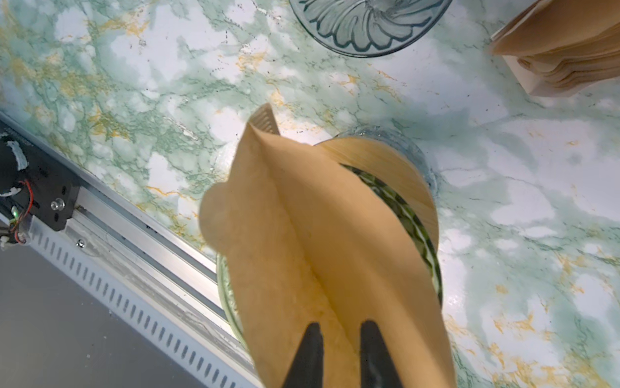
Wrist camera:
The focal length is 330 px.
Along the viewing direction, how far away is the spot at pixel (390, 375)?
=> 74 millimetres
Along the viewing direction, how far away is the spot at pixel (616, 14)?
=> 145 millimetres
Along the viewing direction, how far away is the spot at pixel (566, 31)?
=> 166 millimetres
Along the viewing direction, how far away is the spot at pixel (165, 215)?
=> 385 millimetres
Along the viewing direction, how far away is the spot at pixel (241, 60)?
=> 313 millimetres
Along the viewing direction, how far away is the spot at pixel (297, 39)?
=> 289 millimetres
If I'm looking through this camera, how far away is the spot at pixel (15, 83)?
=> 425 millimetres
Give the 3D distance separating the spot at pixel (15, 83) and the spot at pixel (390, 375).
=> 537 millimetres
